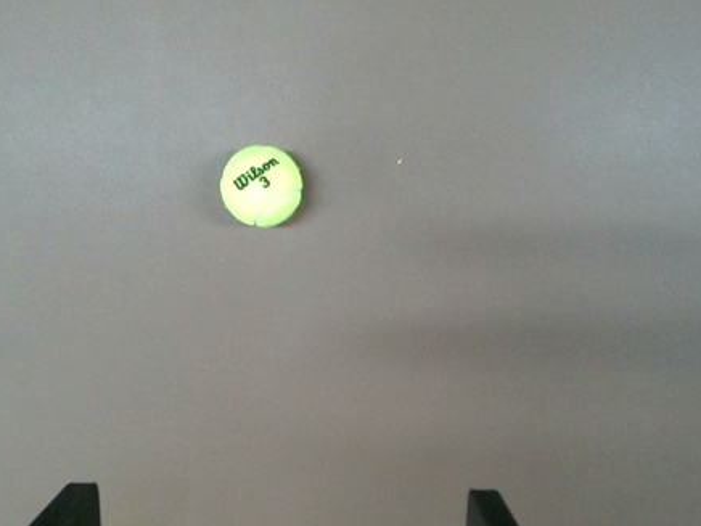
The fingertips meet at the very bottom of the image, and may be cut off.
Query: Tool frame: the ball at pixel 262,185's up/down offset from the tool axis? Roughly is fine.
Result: Up: 5 in.
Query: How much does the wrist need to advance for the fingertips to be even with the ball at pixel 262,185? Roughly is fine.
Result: About 14 in.
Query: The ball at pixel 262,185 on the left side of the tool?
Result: Yes.
